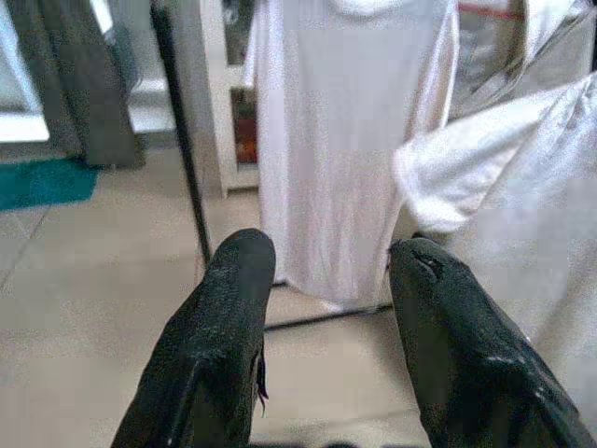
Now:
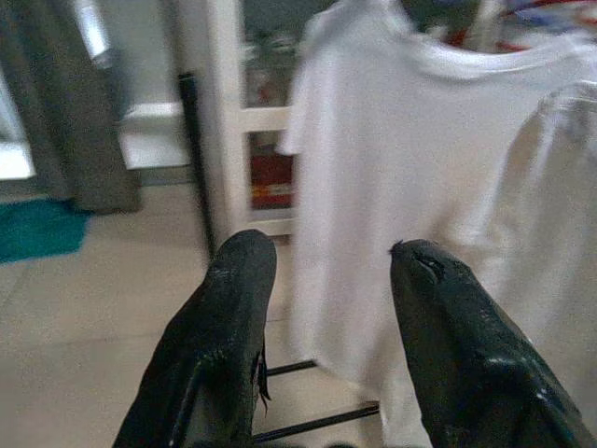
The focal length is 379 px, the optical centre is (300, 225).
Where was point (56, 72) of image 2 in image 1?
[68, 40]
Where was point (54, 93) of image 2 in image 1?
[67, 59]
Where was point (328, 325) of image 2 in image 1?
[295, 243]
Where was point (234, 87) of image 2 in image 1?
[219, 49]
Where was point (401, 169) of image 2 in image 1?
[334, 91]
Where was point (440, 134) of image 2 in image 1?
[357, 59]
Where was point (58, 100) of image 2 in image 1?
[70, 65]
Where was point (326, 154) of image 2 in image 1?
[280, 85]
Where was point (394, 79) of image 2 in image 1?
[321, 18]
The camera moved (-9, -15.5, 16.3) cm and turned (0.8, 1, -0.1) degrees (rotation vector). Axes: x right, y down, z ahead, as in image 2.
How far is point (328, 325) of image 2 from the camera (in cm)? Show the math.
Same point in image 1: (295, 243)
Lens distortion: small
Corrected for the turn = (295, 243) rotated by (-0.8, -1, 0.1) degrees = (288, 248)
Disparity in y = 248 - 325 = -77 px
Pixels from centre = 248 - 225 = 23 px
Depth = (focal length · move down - pixels from centre · move ahead) / disparity = (379 · (-15.5) - 23 · 16.3) / (-77) = (-5874.5 - 374.9) / (-77) = -6249.4 / (-77) = 81.2 cm
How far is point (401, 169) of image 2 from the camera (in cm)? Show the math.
Same point in image 1: (334, 91)
Lens distortion: small
Corrected for the turn = (334, 91) rotated by (-0.8, -1, 0.1) degrees = (327, 97)
Disparity in x = 327 - 401 = -74 px
Pixels from centre = 327 - 300 = 27 px
Depth = (focal length · move right - pixels from centre · move ahead) / disparity = (379 · (-9) - 27 · 16.3) / (-74) = (-3411 - 440.1) / (-74) = -3851.1 / (-74) = 52.0 cm
